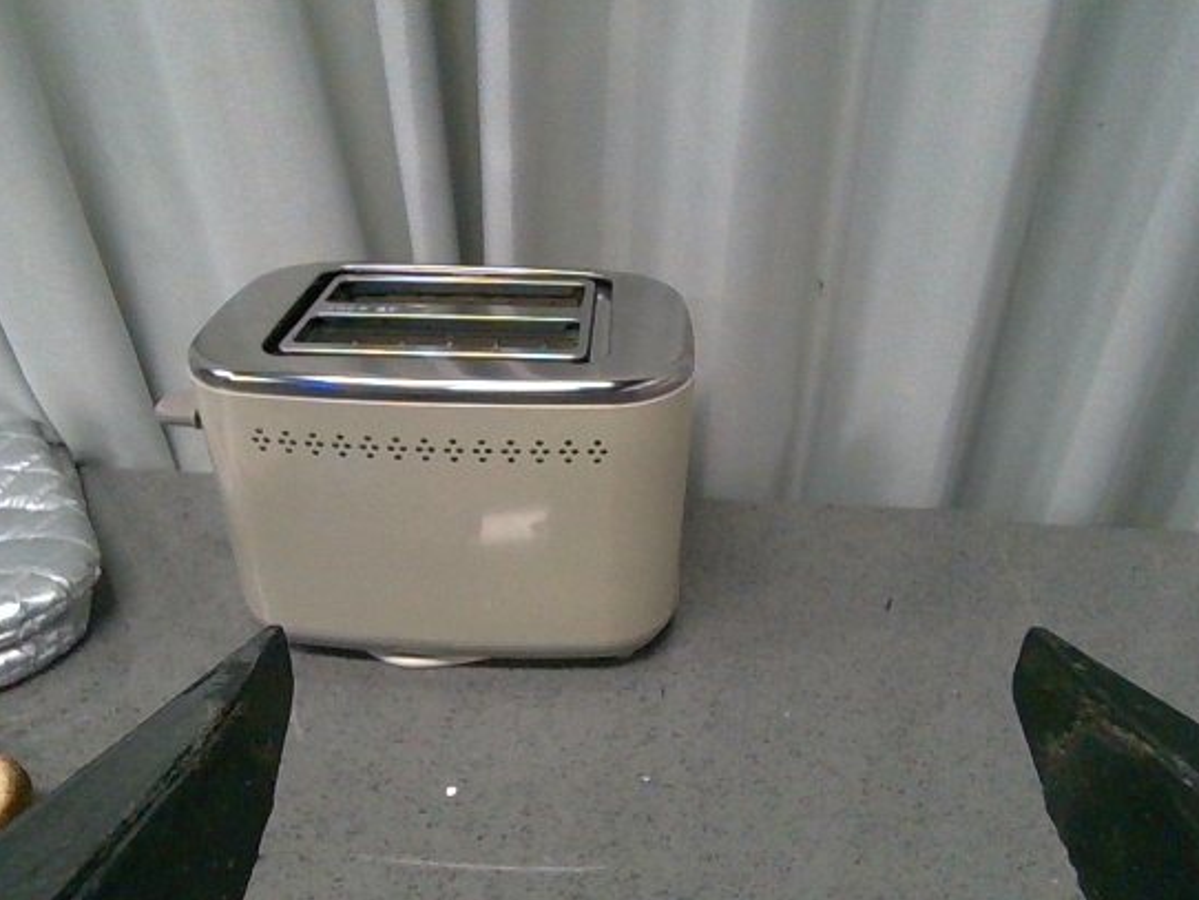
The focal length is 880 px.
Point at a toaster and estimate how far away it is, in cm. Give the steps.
Position in the image: (452, 447)
Endpoints: (212, 458), (687, 471)
Size in the image = √((687 - 212)² + (471 - 458)²) = 475 px
Real size ≈ 23.6 cm
Distance from the camera = focal length × real size / size in the image = 880 × 23.6 / 475 = 43.7 cm
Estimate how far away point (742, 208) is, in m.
0.552
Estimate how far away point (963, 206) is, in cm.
52.6
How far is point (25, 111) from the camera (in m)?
0.542
